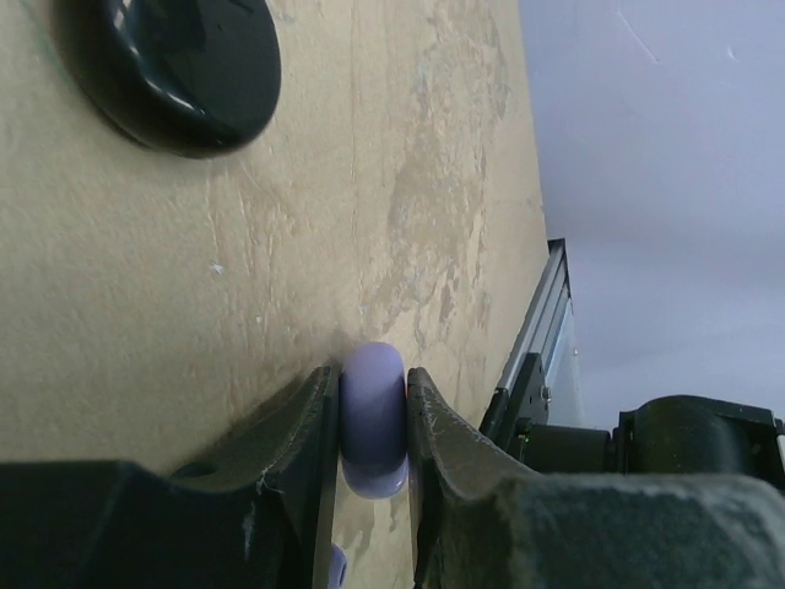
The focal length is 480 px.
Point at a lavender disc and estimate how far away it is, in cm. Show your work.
Position in the image: (374, 435)
Edges: (371, 344), (374, 498)
Size in pixels = √((374 − 371)² + (498 − 344)²) = 154 px
Physical size ≈ 4.5 cm
Depth = focal length × physical size ÷ size in pixels = 480 × 4.5 ÷ 154 = 14.0 cm
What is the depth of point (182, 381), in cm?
11.4
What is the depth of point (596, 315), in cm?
57.0
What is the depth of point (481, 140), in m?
0.32
